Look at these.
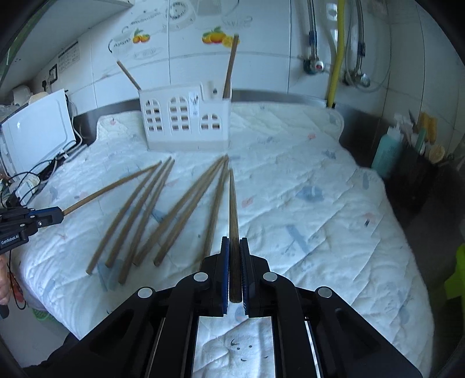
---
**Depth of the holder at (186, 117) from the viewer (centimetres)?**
31.6

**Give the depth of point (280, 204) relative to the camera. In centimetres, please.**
23.3

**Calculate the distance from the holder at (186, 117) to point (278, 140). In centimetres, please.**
22.4

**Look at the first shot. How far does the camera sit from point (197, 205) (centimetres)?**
23.1

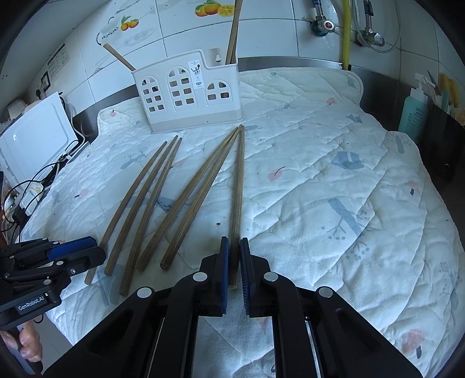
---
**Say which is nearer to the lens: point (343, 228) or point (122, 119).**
point (343, 228)

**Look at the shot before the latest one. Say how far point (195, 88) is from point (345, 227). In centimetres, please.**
33.1

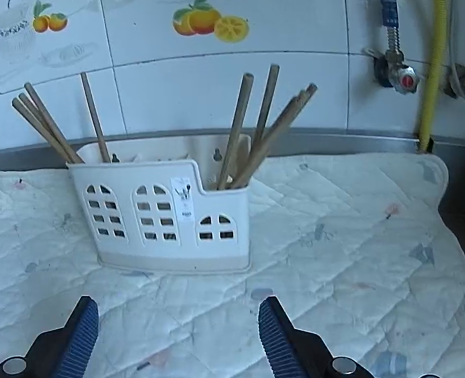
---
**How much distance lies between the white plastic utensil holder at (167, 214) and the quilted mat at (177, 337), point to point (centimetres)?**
12.6

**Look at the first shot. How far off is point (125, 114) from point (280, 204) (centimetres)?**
53.3

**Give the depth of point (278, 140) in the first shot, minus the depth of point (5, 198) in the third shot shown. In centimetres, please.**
-10.2

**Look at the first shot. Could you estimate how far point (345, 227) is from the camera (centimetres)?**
19.7

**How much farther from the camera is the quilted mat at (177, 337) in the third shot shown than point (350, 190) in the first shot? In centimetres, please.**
3.9

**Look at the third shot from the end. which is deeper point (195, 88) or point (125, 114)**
point (125, 114)

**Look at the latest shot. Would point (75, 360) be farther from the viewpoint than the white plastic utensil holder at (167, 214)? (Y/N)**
N

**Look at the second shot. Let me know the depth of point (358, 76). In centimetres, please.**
27.8

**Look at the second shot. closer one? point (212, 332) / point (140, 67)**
point (212, 332)

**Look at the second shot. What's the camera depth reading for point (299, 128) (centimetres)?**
25.7

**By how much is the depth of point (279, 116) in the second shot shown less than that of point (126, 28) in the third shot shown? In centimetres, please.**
11.0

